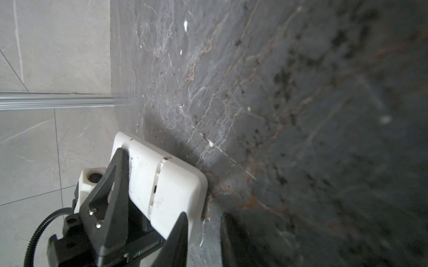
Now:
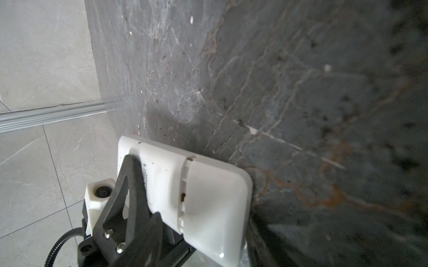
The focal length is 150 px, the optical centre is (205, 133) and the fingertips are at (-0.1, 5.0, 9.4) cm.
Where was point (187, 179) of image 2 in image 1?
[160, 174]
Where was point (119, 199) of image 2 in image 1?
[106, 184]
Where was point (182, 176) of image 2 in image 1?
[157, 171]
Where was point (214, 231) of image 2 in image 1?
[175, 220]
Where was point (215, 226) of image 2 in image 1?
[175, 216]
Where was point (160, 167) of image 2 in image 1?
[142, 162]
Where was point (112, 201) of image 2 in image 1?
[100, 185]
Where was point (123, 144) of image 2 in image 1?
[118, 138]
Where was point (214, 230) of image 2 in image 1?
[175, 219]
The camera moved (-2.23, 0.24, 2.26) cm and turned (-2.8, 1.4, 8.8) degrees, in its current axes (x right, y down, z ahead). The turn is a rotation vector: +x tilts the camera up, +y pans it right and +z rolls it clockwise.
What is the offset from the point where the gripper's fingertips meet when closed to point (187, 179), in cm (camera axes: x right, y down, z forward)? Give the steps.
Same point in image 1: (160, 174)
Lens distortion: small
Without the rotation = (160, 174) rotated by (2.8, -1.4, -8.8) degrees = (163, 173)
Parallax in x = 163 - 187 = -24 px
Pixels from centre = 163 - 205 = -42 px
Depth = (focal length × move right - pixels from centre × move ahead) / parallax = (150 × (-2.23) - (-42) × 2.26) / (-24) = (-334.5 - (-94.92)) / (-24) = -239.58 / (-24) = 10.0 cm
Right of the camera ≈ -1.2 cm
Down from the camera ≈ 2.8 cm
From the fingertips = (right, down, depth) - fingertips = (-1.2, 2.8, 10.0) - (-0.1, 5.0, 9.4) = (-1.1, -2.2, 0.6) cm
Would closing now pinch that exact spot? maybe
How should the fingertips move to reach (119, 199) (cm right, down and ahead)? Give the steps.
Same point in image 1: (106, 184)
Lens distortion: small
Without the rotation = (106, 184) rotated by (2.8, -1.4, -8.8) degrees = (111, 191)
Parallax in x = 111 - 119 = -8 px, too small to triangulate
Depth by eye ≈ 13.2 cm
Right of the camera ≈ -7.5 cm
Down from the camera ≈ 5.4 cm
From the fingertips = (right, down, depth) - fingertips = (-7.5, 5.4, 13.2) - (-0.1, 5.0, 9.4) = (-7.4, 0.4, 3.8) cm
Would closing now pinch that exact spot? no
